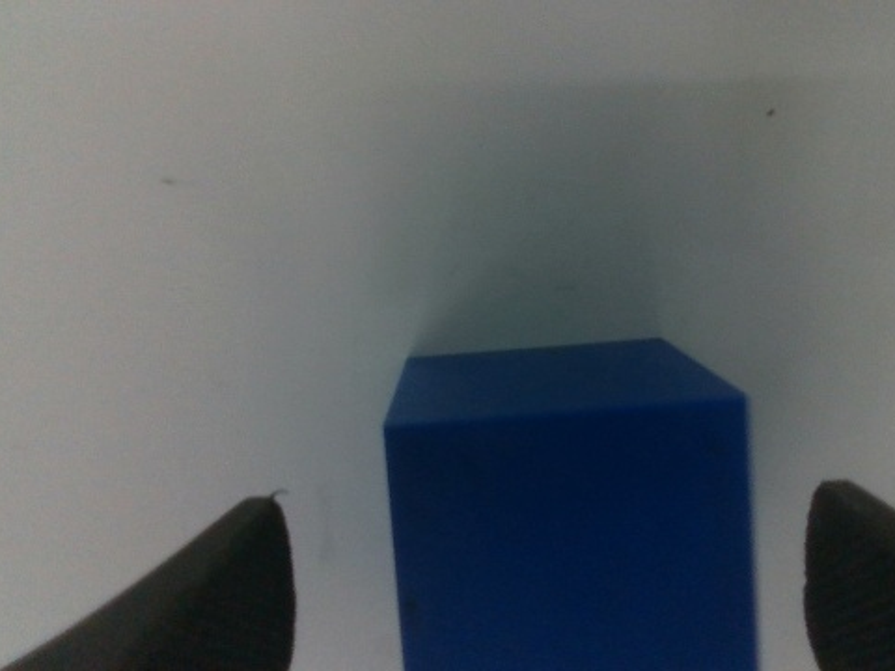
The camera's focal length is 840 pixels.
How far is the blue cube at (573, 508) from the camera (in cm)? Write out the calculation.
Real span ≈ 5.5 cm
Endpoints: (393, 515), (750, 503)
Span in pixels = sqrt((750 - 393)^2 + (515 - 503)^2) = 357 px
Distance from the camera = focal length * real span / span in pixels = 840 * 5.5 / 357 = 12.9 cm
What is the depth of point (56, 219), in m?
0.155
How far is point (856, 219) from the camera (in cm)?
16.9
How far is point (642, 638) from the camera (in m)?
0.128
